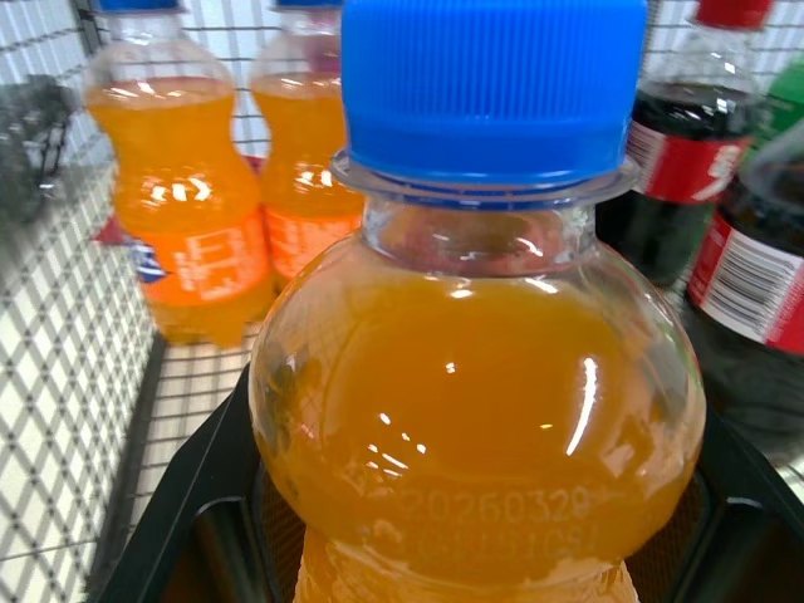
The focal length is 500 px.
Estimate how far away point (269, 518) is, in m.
0.06
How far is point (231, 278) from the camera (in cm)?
23.0
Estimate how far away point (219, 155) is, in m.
0.21
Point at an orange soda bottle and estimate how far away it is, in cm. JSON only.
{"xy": [160, 94], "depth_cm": 19.7}
